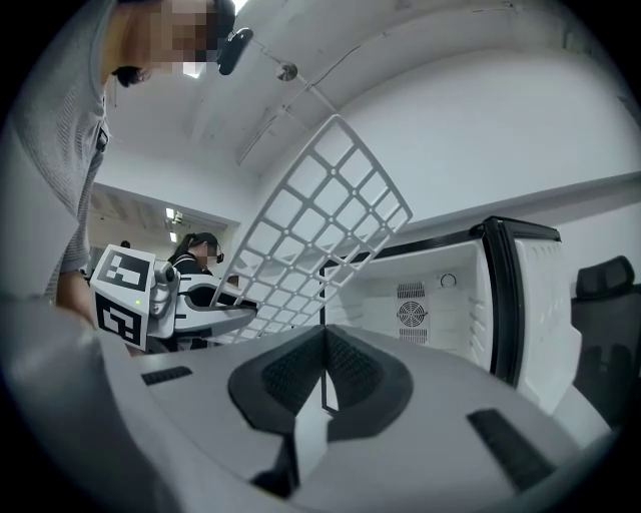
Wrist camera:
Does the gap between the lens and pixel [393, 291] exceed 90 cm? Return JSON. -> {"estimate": false}
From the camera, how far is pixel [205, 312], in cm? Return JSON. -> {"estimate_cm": 14.5}
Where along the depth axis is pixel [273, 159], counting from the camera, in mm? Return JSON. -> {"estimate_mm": 2424}
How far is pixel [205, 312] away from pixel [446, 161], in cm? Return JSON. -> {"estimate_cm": 126.7}
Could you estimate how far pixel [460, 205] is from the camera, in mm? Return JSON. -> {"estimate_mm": 667}
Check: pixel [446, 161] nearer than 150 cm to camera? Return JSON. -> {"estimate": true}
